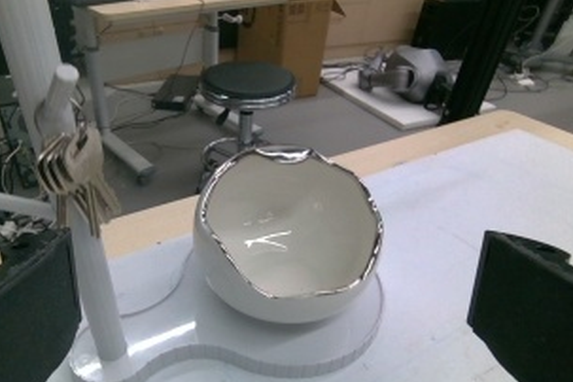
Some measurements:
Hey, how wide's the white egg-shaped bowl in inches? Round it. 5 inches or so.
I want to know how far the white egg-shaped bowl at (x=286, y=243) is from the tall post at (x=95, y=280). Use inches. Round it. My estimate is 7 inches.
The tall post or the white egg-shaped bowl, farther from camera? Probably the white egg-shaped bowl.
